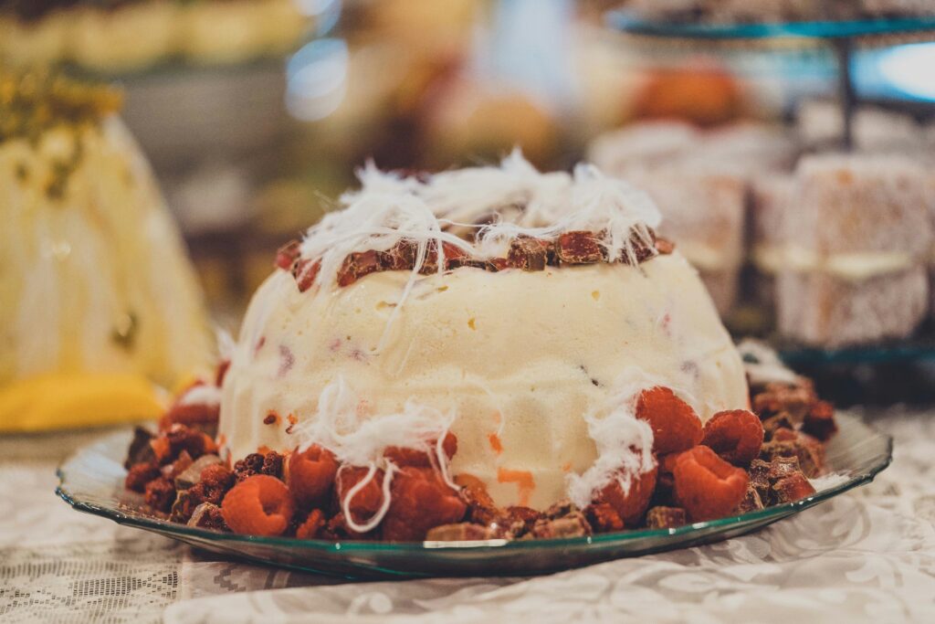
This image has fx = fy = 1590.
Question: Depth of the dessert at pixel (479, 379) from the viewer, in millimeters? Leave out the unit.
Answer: 623

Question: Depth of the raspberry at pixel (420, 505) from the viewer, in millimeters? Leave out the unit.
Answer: 578

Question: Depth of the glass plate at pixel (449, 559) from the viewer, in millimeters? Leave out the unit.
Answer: 569

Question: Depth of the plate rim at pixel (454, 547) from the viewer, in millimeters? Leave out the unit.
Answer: 560

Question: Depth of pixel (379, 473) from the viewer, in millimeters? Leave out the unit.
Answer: 588

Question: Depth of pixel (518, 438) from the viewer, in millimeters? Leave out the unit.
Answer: 619

